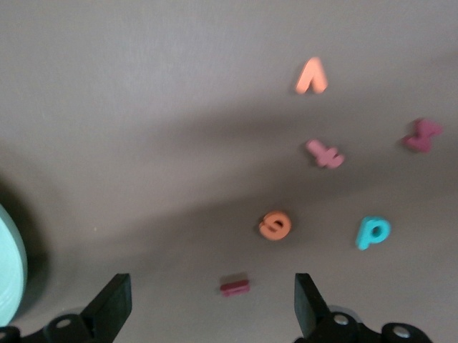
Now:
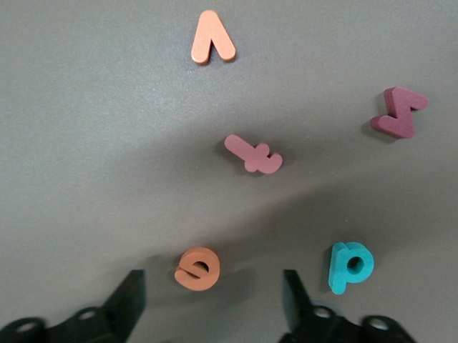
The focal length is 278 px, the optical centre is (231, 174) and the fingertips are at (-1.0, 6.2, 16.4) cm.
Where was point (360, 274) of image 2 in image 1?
[378, 238]
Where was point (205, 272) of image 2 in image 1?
[280, 228]
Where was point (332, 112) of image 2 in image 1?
[378, 131]
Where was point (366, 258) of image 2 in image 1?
[384, 227]
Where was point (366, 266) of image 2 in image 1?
[383, 233]
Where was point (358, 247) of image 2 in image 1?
[380, 220]
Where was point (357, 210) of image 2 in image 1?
[383, 196]
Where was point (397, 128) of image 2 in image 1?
[419, 146]
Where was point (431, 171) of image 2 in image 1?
[435, 175]
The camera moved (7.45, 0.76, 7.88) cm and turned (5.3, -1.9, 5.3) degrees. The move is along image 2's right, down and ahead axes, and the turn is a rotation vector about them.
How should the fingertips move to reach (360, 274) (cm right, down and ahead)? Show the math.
Same point in image 1: (378, 238)
Lens distortion: small
With the camera's turn undone = (378, 238) rotated by (-5.3, 1.9, -5.3) degrees = (401, 252)
Parallax in x = 401 - 360 = 41 px
Pixels from centre = 401 - 231 = 170 px
Depth = (focal length * move right - pixels from centre * move ahead) / parallax = (278 * 7.45 - 170 * 7.88) / 41 = (2071.1 - 1339.6) / 41 = 731.5 / 41 = 17.8 cm
Right of the camera = (x - centre x) * depth / focal length = (360 - 231) * 17.8 / 278 = 8.3 cm
Down from the camera = (y - centre y) * depth / focal length = (274 - 174) * 17.8 / 278 = 6.4 cm
From the fingertips = (right, down, depth) - fingertips = (8.3, 6.4, 17.8) - (-1.0, 6.2, 16.4) = (9.3, 0.2, 1.4) cm
Between the fingers? no
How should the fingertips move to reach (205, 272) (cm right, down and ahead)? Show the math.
Same point in image 1: (280, 228)
Lens distortion: small
With the camera's turn undone = (280, 228) rotated by (-5.3, 1.9, -5.3) degrees = (297, 250)
Parallax in x = 297 - 205 = 92 px
Pixels from centre = 297 - 231 = 66 px
Depth = (focal length * move right - pixels from centre * move ahead) / parallax = (278 * 7.45 - 66 * 7.88) / 92 = (2071.1 - 520.08) / 92 = 1551.02 / 92 = 16.9 cm
Right of the camera = (x - centre x) * depth / focal length = (205 - 231) * 16.9 / 278 = -1.6 cm
Down from the camera = (y - centre y) * depth / focal length = (272 - 174) * 16.9 / 278 = 6.0 cm
From the fingertips = (right, down, depth) - fingertips = (-1.6, 6.0, 16.9) - (-1.0, 6.2, 16.4) = (-0.6, -0.2, 0.5) cm
Between the fingers? yes
